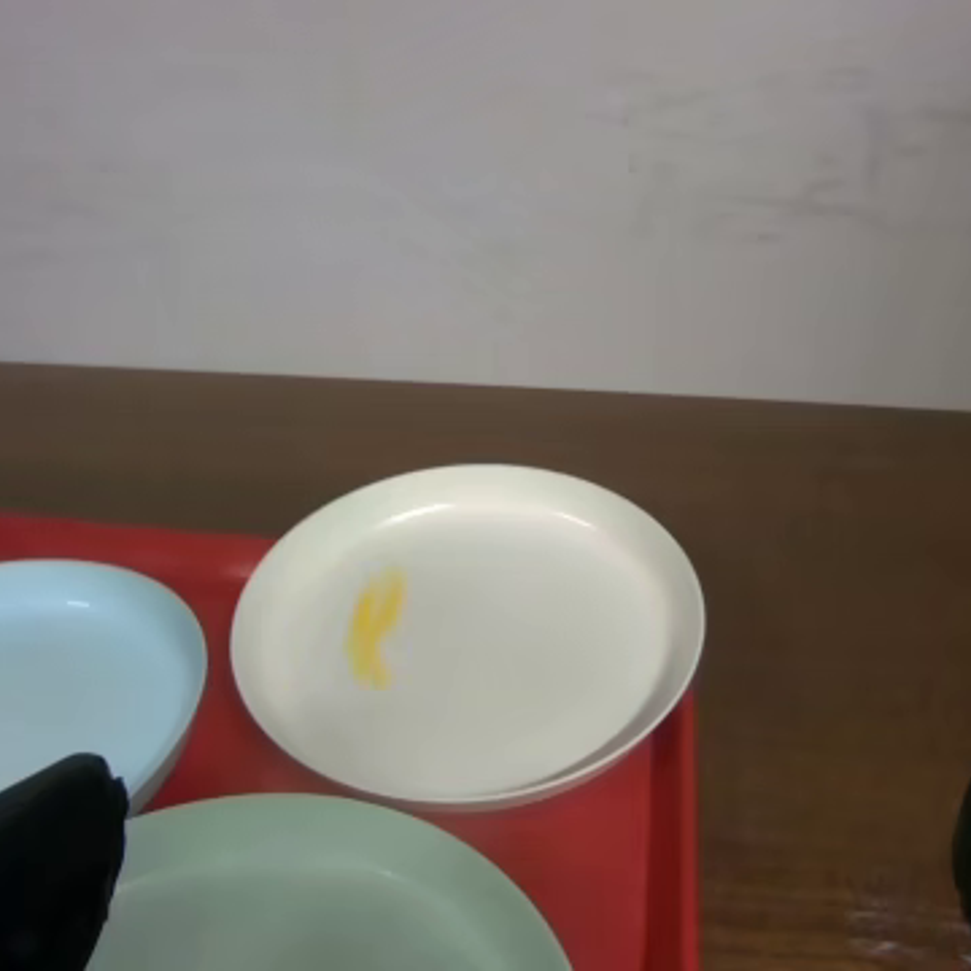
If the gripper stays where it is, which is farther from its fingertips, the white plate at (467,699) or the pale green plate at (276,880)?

white plate

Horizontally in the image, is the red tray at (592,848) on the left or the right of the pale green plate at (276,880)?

right

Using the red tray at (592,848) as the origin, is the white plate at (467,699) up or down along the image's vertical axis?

up

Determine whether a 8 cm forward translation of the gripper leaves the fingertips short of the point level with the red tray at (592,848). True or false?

True.

